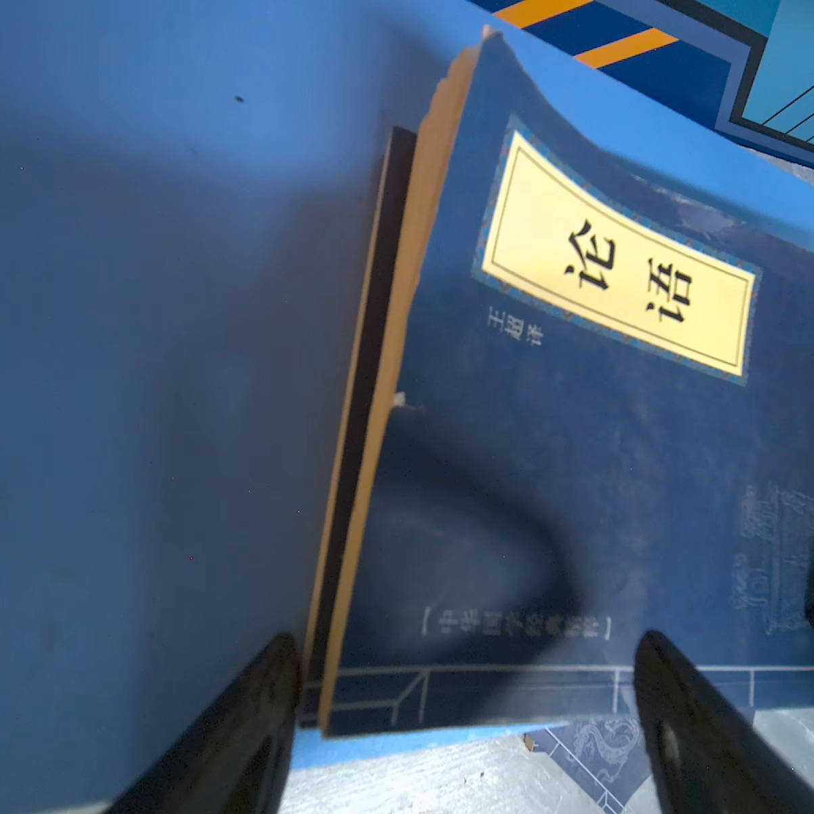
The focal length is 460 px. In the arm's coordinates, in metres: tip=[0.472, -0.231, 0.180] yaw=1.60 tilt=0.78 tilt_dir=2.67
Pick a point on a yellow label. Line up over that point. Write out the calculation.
Yellow label: at (624, 258)
Where the gripper would land: (467, 663)
Gap right in the picture ≈ 0.042 m
Gap up in the picture ≈ 0.088 m
Picture right, in the arm's axes = (cos(yaw), sin(yaw)) = (cos(1.60), sin(1.60)) = (-0.029, 1.000)
Picture up, in the arm's axes = (-sin(yaw), cos(yaw)) = (-1.000, -0.029)
Move = gap right × picture right + gap up × picture up = 0.042 × (-0.029, 1.000) + 0.088 × (-1.000, -0.029) = (-0.089, 0.039) m
Goal = tip + move = (0.472, -0.231) + (-0.089, 0.039) = (0.383, -0.192) m
Length of the move = √((-0.089)² + 0.039²) = 0.097 m
Lined up to begin with (within 0.02 m)? 0.097 ≥ 0.02, so no
